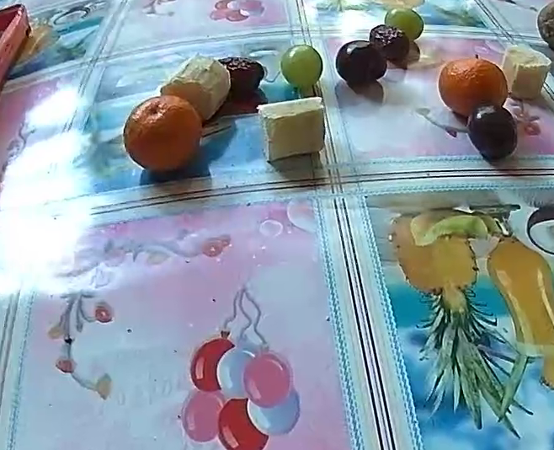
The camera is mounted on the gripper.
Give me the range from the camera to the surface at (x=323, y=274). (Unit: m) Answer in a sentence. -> Looking through the camera, the surface at (x=323, y=274) is about 0.201 m away.
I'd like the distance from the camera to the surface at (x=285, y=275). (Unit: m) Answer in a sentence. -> The camera sees the surface at (x=285, y=275) at a depth of 0.202 m.
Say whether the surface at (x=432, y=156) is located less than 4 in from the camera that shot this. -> Nope.
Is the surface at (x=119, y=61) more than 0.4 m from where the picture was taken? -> Nope.
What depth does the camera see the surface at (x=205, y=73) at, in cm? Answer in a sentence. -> From the lens, the surface at (x=205, y=73) is about 26.0 cm away.
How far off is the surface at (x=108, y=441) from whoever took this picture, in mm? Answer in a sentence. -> The distance between the lens and the surface at (x=108, y=441) is 160 mm.
